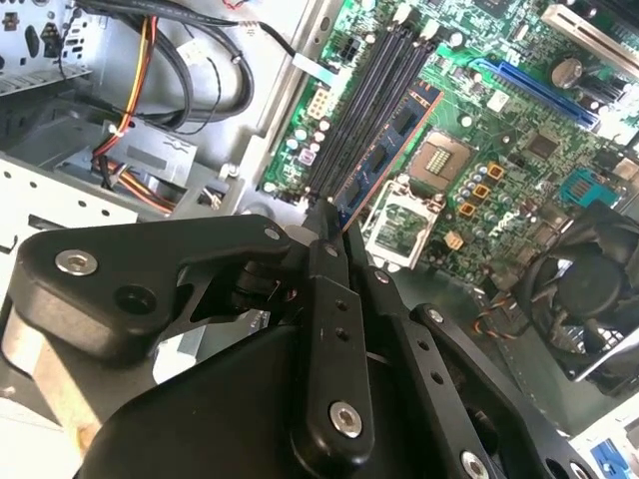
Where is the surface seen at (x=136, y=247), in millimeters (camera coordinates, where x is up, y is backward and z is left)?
(-2, -79, 37)

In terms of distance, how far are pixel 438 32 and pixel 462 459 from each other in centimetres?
25.6

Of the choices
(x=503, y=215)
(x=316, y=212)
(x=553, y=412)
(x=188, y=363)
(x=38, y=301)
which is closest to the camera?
(x=38, y=301)

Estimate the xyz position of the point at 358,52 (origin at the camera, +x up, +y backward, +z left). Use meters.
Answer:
(0.127, -0.267, -0.027)

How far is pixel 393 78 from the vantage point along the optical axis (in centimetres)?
27.5

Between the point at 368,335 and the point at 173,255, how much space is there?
53 millimetres

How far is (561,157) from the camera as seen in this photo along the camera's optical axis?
0.311 metres

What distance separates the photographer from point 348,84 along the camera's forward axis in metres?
0.279

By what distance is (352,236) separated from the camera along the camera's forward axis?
14.3 cm

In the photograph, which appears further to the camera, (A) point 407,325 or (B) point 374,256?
(B) point 374,256

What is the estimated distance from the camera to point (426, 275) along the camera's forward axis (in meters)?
0.363

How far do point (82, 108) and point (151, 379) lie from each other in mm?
248

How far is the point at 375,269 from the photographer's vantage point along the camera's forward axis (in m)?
0.130

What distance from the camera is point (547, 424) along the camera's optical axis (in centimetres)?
8.8

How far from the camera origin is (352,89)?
0.282m

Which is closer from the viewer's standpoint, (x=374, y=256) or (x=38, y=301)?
(x=38, y=301)

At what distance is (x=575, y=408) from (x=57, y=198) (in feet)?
1.044

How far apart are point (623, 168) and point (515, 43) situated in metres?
0.125

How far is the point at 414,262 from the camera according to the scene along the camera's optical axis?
334 mm

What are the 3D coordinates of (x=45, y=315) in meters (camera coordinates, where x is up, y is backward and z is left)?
(-0.013, -0.064, 0.045)

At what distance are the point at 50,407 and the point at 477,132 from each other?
0.309 metres

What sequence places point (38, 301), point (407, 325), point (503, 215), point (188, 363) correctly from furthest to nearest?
point (503, 215) > point (188, 363) > point (407, 325) > point (38, 301)

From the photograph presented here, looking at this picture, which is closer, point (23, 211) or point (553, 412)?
point (23, 211)
